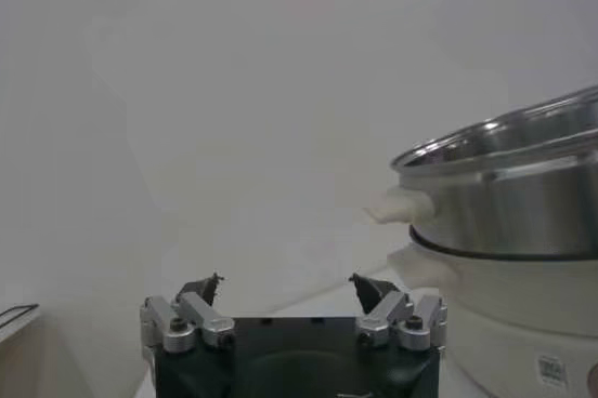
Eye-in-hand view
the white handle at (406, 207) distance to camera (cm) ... 30
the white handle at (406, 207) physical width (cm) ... 5
